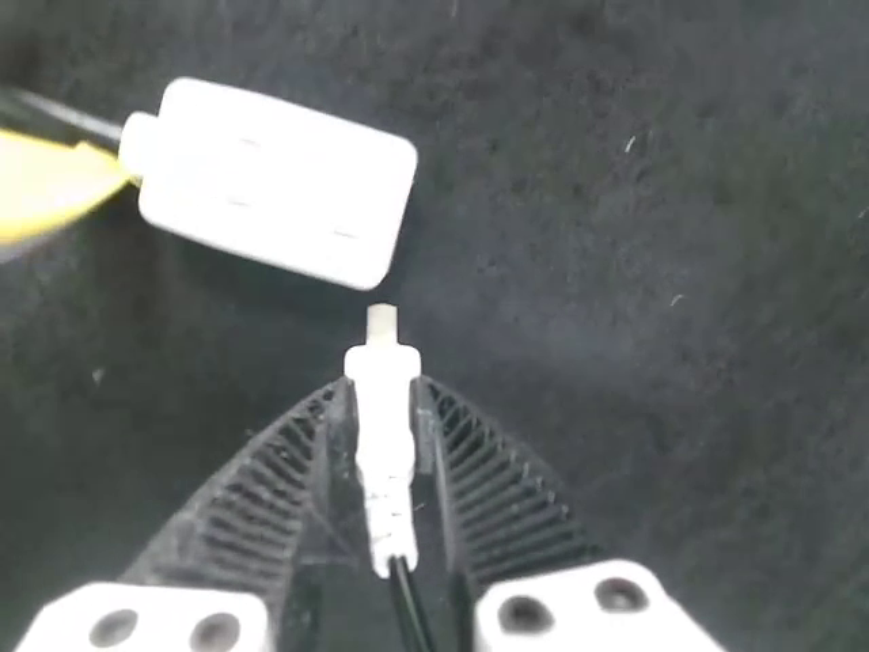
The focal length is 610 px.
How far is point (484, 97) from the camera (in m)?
0.14
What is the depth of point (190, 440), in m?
0.14
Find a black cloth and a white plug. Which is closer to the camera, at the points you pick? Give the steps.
Black cloth: at (632, 268), depth ≈ 14.0 cm
White plug: at (261, 177), depth ≈ 11.7 cm
Depths: 11.7 < 14.0
Closer: white plug
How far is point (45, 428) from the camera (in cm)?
14.2
